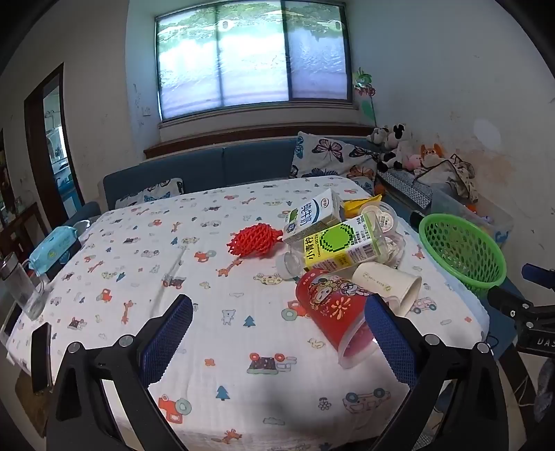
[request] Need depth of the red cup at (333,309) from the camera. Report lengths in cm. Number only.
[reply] 20.4
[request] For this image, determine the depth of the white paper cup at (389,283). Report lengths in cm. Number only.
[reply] 23.3
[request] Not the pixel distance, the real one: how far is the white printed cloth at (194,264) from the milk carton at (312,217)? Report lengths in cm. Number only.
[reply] 23.3
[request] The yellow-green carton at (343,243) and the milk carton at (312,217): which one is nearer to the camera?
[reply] yellow-green carton
